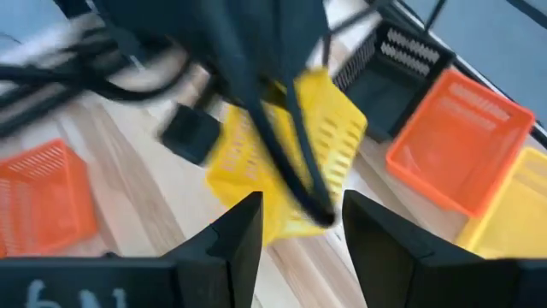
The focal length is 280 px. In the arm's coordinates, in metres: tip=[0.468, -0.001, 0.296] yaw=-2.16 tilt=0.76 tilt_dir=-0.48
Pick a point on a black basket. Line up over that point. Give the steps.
Black basket: pixel (386, 77)
Going straight down, the gripper lands at: (307, 251)
Gap right in the image: about 0.128 m
Gap up in the image: about 0.243 m
Image right, in the arm's axes = (cos(yaw), sin(yaw)) = (cos(-2.16), sin(-2.16)) = (-0.556, -0.831)
Image up, in the arm's axes = (-sin(yaw), cos(yaw)) = (0.831, -0.556)
Move = gap right * image right + gap up * image up = 0.128 * (-0.556, -0.831) + 0.243 * (0.831, -0.556) = (0.131, -0.241) m
New position = tip + move = (0.468, -0.001) + (0.131, -0.241) = (0.599, -0.242) m
Distance to move = sqrt(0.131^2 + (-0.241)^2) = 0.274 m
Lined up before the move (within 0.02 m)? 0.274 >= 0.02, so no
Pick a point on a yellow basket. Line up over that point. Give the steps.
Yellow basket: pixel (506, 234)
Going straight down, the gripper lands at: (307, 251)
Gap right in the image: about 0.245 m
Gap up in the image: about 0.015 m
Image right, in the arm's axes = (cos(yaw), sin(yaw)) = (cos(-2.16), sin(-2.16)) = (-0.556, -0.831)
Image up, in the arm's axes = (-sin(yaw), cos(yaw)) = (0.831, -0.556)
Move = gap right * image right + gap up * image up = 0.245 * (-0.556, -0.831) + 0.015 * (0.831, -0.556) = (-0.124, -0.212) m
New position = tip + move = (0.468, -0.001) + (-0.124, -0.212) = (0.344, -0.213) m
Distance to move = sqrt((-0.124)^2 + (-0.212)^2) = 0.246 m
Lined up before the move (within 0.02 m)? 0.246 >= 0.02, so no
